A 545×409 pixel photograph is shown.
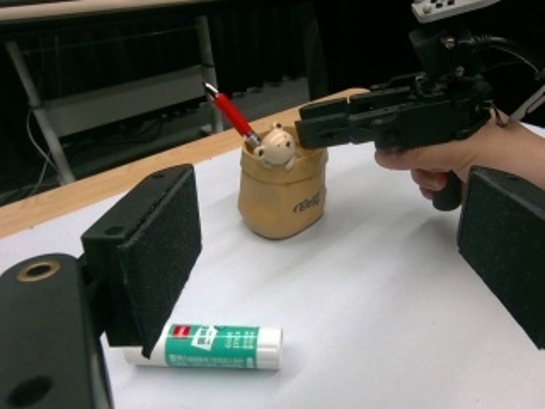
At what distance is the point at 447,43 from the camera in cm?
22.3

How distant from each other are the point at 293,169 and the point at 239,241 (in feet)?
0.29

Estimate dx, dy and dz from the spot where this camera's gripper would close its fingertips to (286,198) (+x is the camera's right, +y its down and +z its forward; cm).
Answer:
(-0.1, -0.1, 20.6)

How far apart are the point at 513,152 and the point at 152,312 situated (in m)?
0.25

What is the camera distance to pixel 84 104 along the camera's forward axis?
159.7 centimetres

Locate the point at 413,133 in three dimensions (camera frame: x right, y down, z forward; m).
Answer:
(0.098, -0.050, 0.252)

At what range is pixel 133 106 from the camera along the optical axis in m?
1.72

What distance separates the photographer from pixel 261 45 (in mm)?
2400

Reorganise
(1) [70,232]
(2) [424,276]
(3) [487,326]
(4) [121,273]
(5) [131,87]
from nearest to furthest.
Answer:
(4) [121,273] → (3) [487,326] → (2) [424,276] → (1) [70,232] → (5) [131,87]

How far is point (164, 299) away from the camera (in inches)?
3.52

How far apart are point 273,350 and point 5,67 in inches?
70.17

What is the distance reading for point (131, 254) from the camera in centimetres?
7.5

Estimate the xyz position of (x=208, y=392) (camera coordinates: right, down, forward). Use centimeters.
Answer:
(-3.8, 11.5, 22.8)

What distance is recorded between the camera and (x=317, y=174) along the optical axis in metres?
0.32

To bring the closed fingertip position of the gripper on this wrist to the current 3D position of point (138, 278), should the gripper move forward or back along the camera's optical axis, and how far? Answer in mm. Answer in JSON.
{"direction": "back", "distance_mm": 29}

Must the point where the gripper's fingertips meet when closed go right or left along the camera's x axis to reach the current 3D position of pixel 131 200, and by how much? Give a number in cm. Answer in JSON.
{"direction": "left", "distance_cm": 4.6}

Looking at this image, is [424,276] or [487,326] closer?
[487,326]

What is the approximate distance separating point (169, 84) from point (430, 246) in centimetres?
168.6

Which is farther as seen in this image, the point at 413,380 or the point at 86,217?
the point at 86,217

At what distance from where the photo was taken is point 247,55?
237.5 cm

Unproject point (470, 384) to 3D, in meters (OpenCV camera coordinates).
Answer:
(0.122, 0.110, 0.216)

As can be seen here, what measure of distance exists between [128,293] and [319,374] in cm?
18.9

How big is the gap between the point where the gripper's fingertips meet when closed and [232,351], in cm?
15.8

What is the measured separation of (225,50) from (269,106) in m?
0.42

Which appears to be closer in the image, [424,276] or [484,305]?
[484,305]

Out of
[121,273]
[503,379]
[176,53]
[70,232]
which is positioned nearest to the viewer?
[121,273]

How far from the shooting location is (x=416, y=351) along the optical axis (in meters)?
0.24
